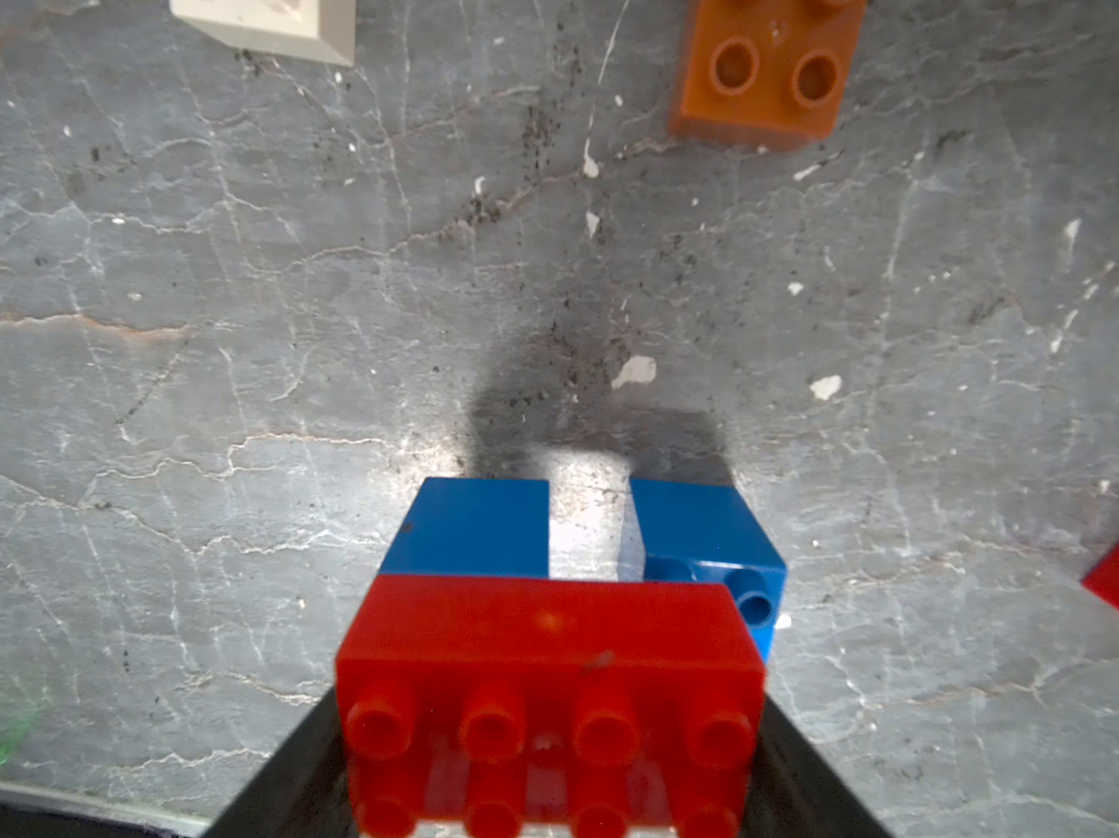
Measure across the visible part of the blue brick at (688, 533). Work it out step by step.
Real span ≈ 4.1 cm
Edge pixels: (633, 496), (781, 595)
Apparent span = √((781 − 633)² + (595 − 496)²) = 178 px
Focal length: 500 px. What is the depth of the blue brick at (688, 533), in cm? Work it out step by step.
Distance = focal length × real span ÷ apparent span = 500 × 4.1 ÷ 178 = 11.5 cm
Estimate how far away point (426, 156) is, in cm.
12.6
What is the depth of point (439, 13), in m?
0.12
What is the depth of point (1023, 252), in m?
0.12
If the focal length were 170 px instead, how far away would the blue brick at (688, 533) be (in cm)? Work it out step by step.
Distance = focal length × real span ÷ apparent span = 170 × 4.1 ÷ 178 = 3.9 cm
